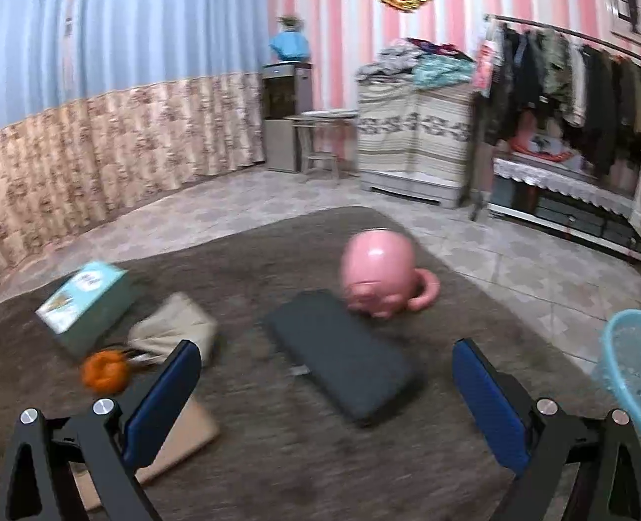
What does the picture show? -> A robot gripper with blue pads faces a dark rug holding a pink rounded object, a dark cushion-like item, a teal box and a cloth, in a room with curtains and a clothes rack.
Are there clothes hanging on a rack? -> Yes, clothes are hanging on a rack at the back right.
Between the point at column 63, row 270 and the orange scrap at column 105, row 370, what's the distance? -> 1762 mm.
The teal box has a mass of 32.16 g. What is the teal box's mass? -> The teal box has a mass of 32.16 g.
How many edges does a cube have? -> A cube has 12 edges.
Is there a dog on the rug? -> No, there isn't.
